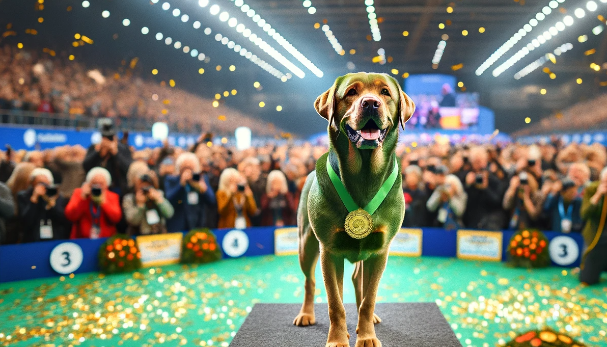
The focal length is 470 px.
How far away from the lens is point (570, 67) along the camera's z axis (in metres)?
13.8

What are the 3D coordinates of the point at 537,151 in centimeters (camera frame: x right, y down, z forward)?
(459, -44, 872)

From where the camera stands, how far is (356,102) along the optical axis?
6.02 feet

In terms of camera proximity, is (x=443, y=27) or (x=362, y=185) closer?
(x=362, y=185)

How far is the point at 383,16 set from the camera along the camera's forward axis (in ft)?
48.1

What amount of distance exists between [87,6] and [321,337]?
33.7 ft

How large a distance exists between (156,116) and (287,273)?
787cm

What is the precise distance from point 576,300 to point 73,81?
1070 centimetres

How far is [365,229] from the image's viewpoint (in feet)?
6.62

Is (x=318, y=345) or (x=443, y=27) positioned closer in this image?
(x=318, y=345)

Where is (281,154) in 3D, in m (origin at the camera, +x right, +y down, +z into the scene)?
(-0.48, -0.45, 11.18)

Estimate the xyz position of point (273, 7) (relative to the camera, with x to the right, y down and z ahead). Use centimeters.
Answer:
(-83, -490, 1395)

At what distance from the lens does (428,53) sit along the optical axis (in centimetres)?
2055

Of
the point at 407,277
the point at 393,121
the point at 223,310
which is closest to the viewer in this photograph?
the point at 393,121

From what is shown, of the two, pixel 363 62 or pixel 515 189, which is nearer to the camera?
pixel 515 189

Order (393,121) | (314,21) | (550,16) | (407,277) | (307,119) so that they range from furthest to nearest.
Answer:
(307,119) → (314,21) → (550,16) → (407,277) → (393,121)

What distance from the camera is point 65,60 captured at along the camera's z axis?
35.2ft

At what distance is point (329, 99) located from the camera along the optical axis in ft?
6.75

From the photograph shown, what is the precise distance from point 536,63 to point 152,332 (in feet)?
54.1

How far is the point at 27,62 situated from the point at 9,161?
3.31 meters

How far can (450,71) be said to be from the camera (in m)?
20.3

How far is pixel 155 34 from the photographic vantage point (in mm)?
12450

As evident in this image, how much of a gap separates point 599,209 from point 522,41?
441 inches
